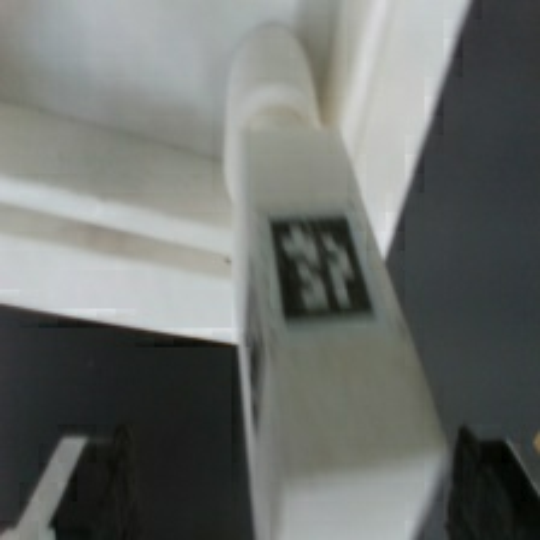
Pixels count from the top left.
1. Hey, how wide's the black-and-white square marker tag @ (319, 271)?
1.9cm.
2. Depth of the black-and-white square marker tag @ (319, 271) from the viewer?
8.6cm.
